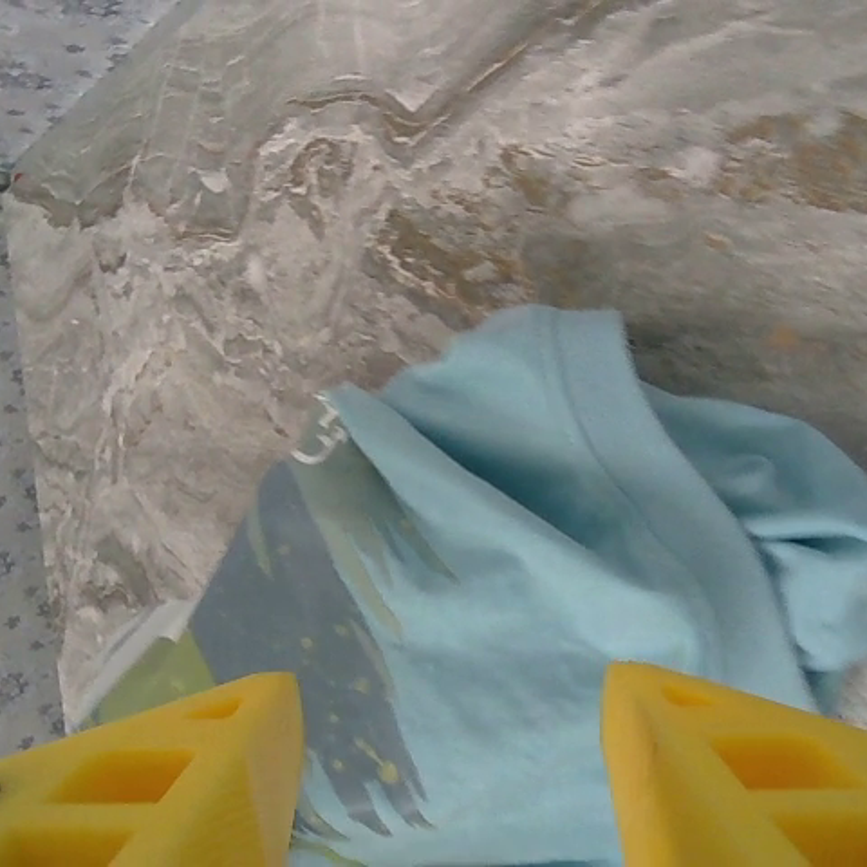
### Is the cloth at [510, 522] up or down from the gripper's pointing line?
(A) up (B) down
B

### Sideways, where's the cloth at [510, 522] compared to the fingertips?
right: 0.7 inches

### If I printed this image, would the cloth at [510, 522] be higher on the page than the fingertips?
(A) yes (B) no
A

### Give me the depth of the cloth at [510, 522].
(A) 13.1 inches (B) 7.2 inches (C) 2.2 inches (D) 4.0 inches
B

